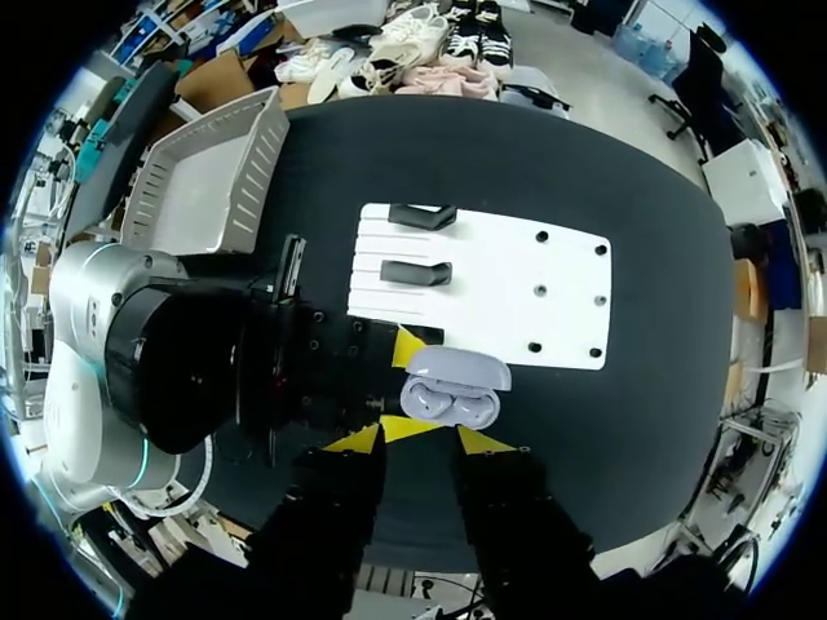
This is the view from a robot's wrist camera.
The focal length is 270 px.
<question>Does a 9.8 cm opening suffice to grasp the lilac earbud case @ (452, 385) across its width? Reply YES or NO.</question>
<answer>YES</answer>
